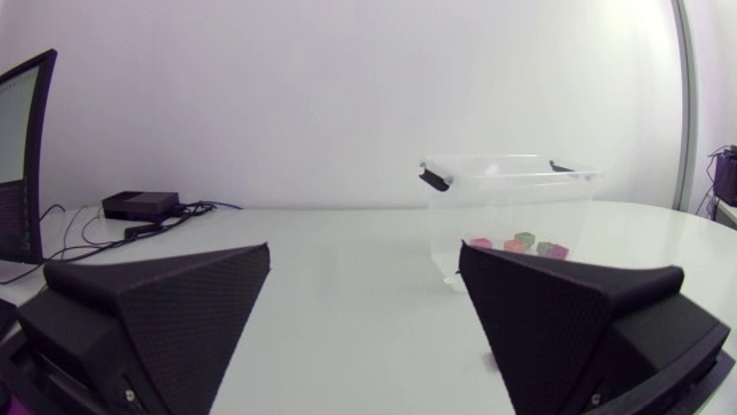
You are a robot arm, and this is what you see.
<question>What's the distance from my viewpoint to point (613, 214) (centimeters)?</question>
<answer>Point (613, 214) has a depth from the camera of 67.8 cm.</answer>
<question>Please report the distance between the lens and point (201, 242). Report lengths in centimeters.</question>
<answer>Measured from the camera, point (201, 242) is 57.2 cm away.</answer>
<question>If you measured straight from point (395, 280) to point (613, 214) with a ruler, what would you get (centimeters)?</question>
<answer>Point (395, 280) and point (613, 214) are 71.8 cm apart.</answer>
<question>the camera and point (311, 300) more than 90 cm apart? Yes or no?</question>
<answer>No</answer>
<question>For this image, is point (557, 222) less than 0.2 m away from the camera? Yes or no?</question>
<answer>No</answer>
